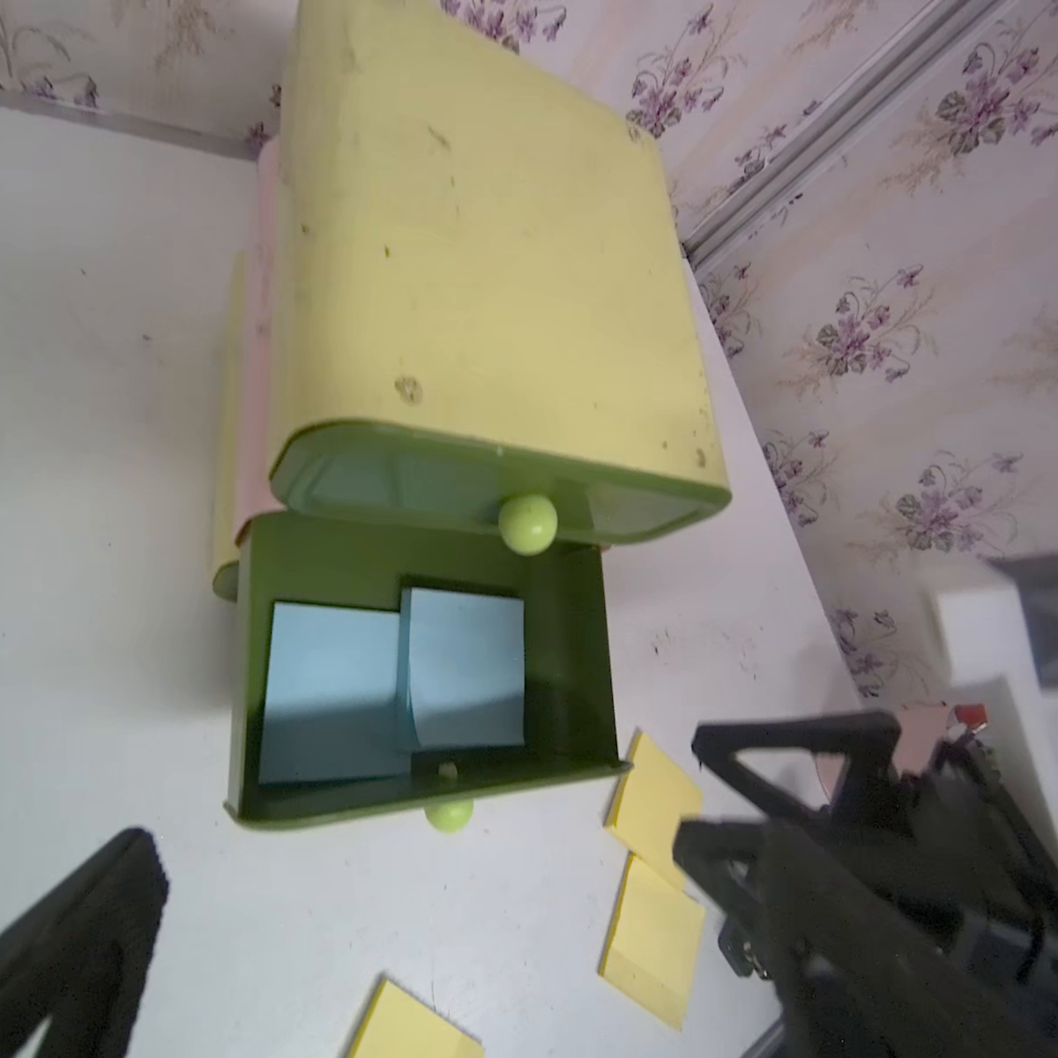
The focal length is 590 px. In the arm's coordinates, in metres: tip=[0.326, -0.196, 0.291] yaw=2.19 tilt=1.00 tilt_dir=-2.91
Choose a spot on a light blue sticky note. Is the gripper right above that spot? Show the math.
Light blue sticky note: pixel (328, 733)
Going straight down, the gripper lands at: (257, 828)
Error right in the image ≈ 0.034 m
Error up in the image ≈ 0.037 m
Image right, in the arm's axes = (cos(yaw), sin(yaw)) = (cos(2.19), sin(2.19)) = (-0.580, 0.814)
Image up, in the arm's axes = (-sin(yaw), cos(yaw)) = (-0.814, -0.580)
Move = error right × image right + error up × image up = 0.034 × (-0.580, 0.814) + 0.037 × (-0.814, -0.580) = (-0.050, 0.006) m
Goal = tip + move = (0.326, -0.196) + (-0.050, 0.006) = (0.276, -0.190) m
Length of the move = √((-0.050)² + 0.006²) = 0.050 m
Lined up (within 0.02 m)? 0.050 ≥ 0.02, so no
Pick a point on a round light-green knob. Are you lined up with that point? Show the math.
Round light-green knob: pixel (527, 519)
Going straight down, the gripper lands at: (257, 828)
Error right in the image ≈ 0.072 m
Error up in the image ≈ 0.104 m
Image right, in the arm's axes = (cos(yaw), sin(yaw)) = (cos(2.19), sin(2.19)) = (-0.580, 0.814)
Image up, in the arm's axes = (-sin(yaw), cos(yaw)) = (-0.814, -0.580)
Move = error right × image right + error up × image up = 0.072 × (-0.580, 0.814) + 0.104 × (-0.814, -0.580) = (-0.126, -0.002) m
Goal = tip + move = (0.326, -0.196) + (-0.126, -0.002) = (0.200, -0.198) m
Length of the move = √((-0.126)² + (-0.002)²) = 0.126 m
Lined up (within 0.02 m)? 0.126 ≥ 0.02, so no
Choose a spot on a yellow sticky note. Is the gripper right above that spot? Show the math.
Yellow sticky note: pixel (657, 920)
Going straight down, the gripper lands at: (257, 828)
Error right in the image ≈ 0.313 m
Error up in the image ≈ -0.066 m
Image right, in the arm's axes = (cos(yaw), sin(yaw)) = (cos(2.19), sin(2.19)) = (-0.580, 0.814)
Image up, in the arm's axes = (-sin(yaw), cos(yaw)) = (-0.814, -0.580)
Move = error right × image right + error up × image up = 0.313 × (-0.580, 0.814) + (-0.066) × (-0.814, -0.580) = (-0.128, 0.293) m
Goal = tip + move = (0.326, -0.196) + (-0.128, 0.293) = (0.198, 0.097) m
Length of the move = √((-0.128)² + 0.293²) = 0.320 m
Lined up (within 0.02 m)? 0.320 ≥ 0.02, so no
